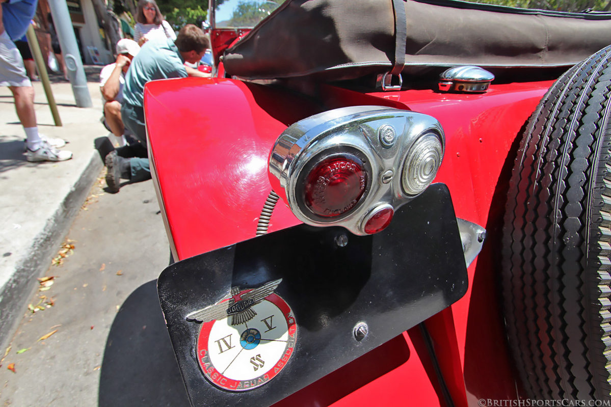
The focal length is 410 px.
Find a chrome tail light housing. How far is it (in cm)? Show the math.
Position in the image: (355, 164)
Endpoints: (272, 184), (444, 144)
Size in the image = sqrt((444 - 272)^2 + (184 - 144)^2) = 177 px
Real size ≈ 14.5 cm
Distance from the camera = focal length * real size / size in the image = 410 * 14.5 / 177 = 33.6 cm
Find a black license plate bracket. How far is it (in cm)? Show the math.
Position in the image: (324, 291)
Endpoints: (172, 338), (460, 247)
Size in the image = sqrt((460 - 172)^2 + (338 - 247)^2) = 302 px
Real size ≈ 30.3 cm
Distance from the camera = focal length * real size / size in the image = 410 * 30.3 / 302 = 41.1 cm
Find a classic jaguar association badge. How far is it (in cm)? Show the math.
Position in the image: (245, 337)
Endpoints: (208, 380), (282, 280)
Size in the image = sqrt((282 - 208)^2 + (380 - 280)^2) = 124 px
Real size ≈ 11.4 cm
Distance from the camera = focal length * real size / size in the image = 410 * 11.4 / 124 = 37.7 cm
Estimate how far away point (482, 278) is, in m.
0.52
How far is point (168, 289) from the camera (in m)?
0.36
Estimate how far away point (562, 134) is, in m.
0.47
